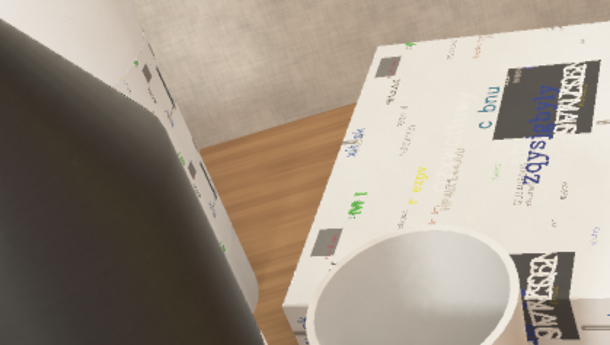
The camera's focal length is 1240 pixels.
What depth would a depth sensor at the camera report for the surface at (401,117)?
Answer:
I'd estimate 648 millimeters.
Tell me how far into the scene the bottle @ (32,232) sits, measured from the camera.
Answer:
Estimated at 288 millimeters.
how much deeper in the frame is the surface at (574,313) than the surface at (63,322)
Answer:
The surface at (574,313) sits 224 millimeters further back.
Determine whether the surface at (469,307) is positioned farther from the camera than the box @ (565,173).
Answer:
no
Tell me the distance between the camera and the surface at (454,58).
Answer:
It's about 674 millimeters away.
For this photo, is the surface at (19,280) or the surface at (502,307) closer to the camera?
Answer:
The surface at (19,280) is the nearer one.
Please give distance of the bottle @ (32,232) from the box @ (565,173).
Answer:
Around 340 millimeters.
